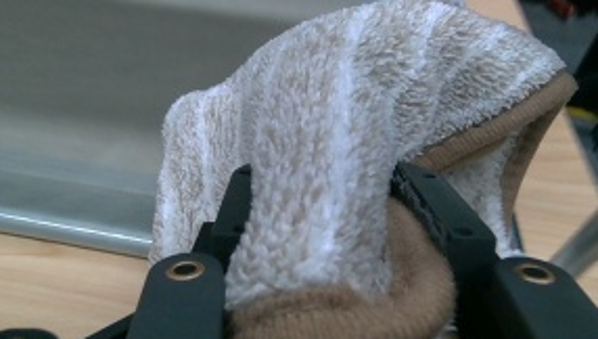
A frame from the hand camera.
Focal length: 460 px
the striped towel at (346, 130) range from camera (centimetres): 8.5
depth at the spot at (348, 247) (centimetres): 7.4
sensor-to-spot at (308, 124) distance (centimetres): 8.7
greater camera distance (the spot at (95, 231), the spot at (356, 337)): spot at (95, 231)
